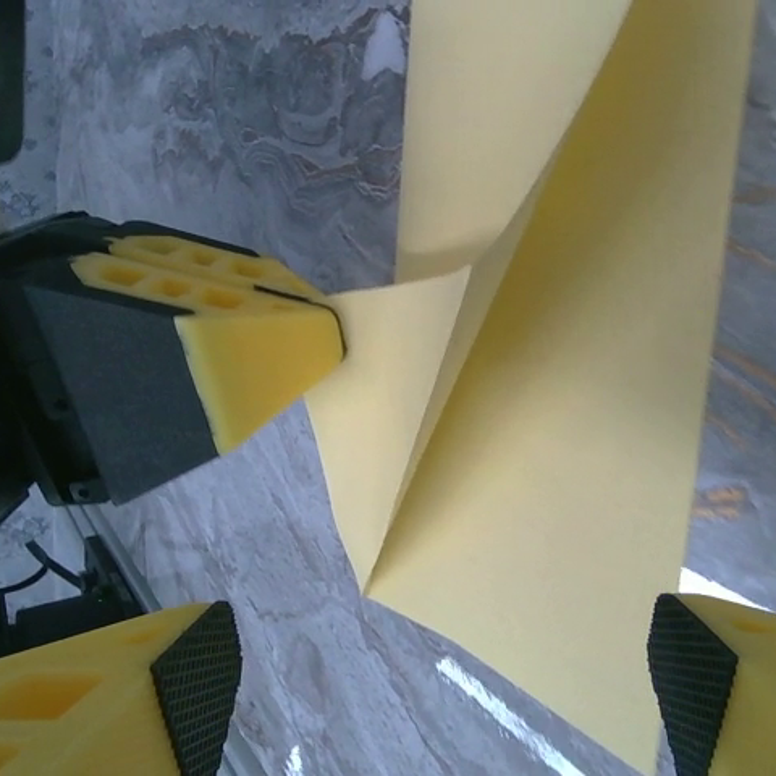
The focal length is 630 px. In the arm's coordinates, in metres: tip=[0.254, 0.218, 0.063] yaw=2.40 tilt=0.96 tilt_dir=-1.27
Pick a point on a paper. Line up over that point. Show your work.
Paper: pixel (597, 404)
Where the gripper would land: (643, 559)
Offset right in the picture ≈ -0.010 m
Offset up in the picture ≈ 0.030 m
Picture right, in the arm's axes = (cos(yaw), sin(yaw)) = (cos(2.40), sin(2.40)) = (-0.737, 0.675)
Picture up, in the arm's axes = (-sin(yaw), cos(yaw)) = (-0.675, -0.737)
Move = offset right * picture right + offset up * picture up = -0.010 * (-0.737, 0.675) + 0.030 * (-0.675, -0.737) = (-0.013, -0.029) m
Target = tip + move = (0.254, 0.218) + (-0.013, -0.029) = (0.241, 0.189) m
Distance to move = sqrt((-0.013)^2 + (-0.029)^2) = 0.032 m
Already lined up (within 0.02 m)? 0.032 >= 0.02, so no
